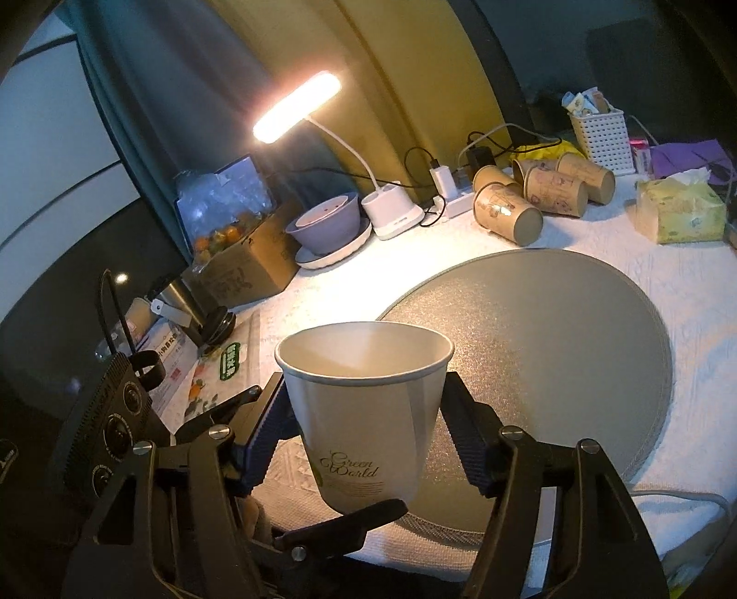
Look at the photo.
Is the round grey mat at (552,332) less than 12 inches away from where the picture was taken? Yes.
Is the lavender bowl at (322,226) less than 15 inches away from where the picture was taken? No.
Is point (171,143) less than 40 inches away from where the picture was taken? Yes.
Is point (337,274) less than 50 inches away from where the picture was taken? Yes.
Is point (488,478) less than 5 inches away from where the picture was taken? Yes.
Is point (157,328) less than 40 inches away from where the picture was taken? Yes.
